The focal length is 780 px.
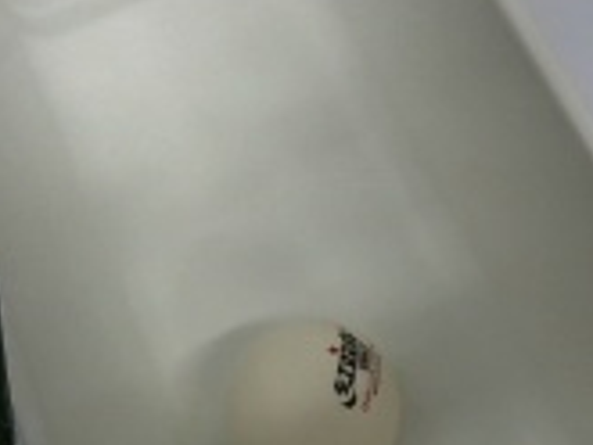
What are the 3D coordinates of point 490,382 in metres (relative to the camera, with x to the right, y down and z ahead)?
(0.050, 0.041, 0.196)

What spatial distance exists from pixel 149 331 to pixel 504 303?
9.4 cm

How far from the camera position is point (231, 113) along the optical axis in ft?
0.74

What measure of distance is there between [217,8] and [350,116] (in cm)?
5.3

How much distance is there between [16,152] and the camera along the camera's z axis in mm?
204

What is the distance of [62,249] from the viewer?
0.695 ft

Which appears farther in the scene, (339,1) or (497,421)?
(339,1)

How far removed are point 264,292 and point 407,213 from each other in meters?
0.04

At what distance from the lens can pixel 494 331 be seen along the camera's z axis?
19.8 cm

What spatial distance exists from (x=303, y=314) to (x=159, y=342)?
0.04m

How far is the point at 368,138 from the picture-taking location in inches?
8.60

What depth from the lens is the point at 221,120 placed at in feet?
0.74

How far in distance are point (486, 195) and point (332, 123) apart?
0.05 metres

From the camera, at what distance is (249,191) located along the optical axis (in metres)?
0.22

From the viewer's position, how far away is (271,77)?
22.7 centimetres

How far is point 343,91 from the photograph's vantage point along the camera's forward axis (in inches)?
8.80

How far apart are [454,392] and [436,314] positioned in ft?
0.07

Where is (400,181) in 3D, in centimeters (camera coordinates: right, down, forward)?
(2.9, -1.1, 21.4)

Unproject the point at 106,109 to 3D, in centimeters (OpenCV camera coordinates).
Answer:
(-5.4, -3.2, 22.9)

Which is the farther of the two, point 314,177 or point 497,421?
point 314,177
